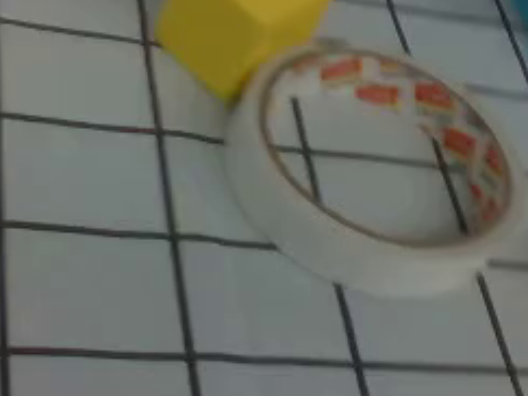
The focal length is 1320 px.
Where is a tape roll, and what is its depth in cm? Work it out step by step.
Pixel: (372, 262)
Edges: (243, 96), (494, 244)
Apparent size = √((494 − 243)² + (244 − 96)²) = 291 px
Actual size ≈ 8.3 cm
Depth = focal length × actual size / apparent size = 1320 × 8.3 / 291 = 37.6 cm
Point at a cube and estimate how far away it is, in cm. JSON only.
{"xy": [246, 1], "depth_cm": 39.1}
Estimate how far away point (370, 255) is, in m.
0.35
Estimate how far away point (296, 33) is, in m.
0.41
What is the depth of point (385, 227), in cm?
38.2
